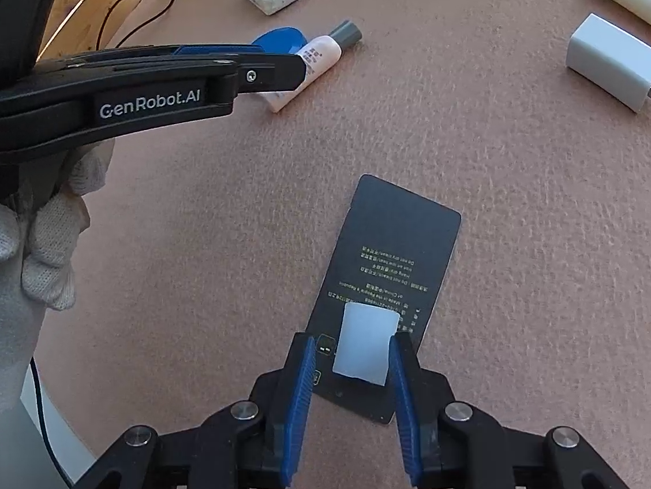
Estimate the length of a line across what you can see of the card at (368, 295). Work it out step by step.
Physical size ≈ 4.9 cm
Endpoints: (323, 279), (428, 318)
Apparent size = √((428 − 323)² + (318 − 279)²) = 112 px
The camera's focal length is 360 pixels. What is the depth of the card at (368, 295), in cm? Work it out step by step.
Distance = focal length × physical size ÷ apparent size = 360 × 4.9 ÷ 112 = 15.8 cm
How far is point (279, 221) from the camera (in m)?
0.176
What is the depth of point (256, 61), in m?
0.133
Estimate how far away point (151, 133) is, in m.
0.246
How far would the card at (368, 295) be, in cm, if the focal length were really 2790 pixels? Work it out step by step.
Distance = focal length × physical size ÷ apparent size = 2790 × 4.9 ÷ 112 = 122.1 cm
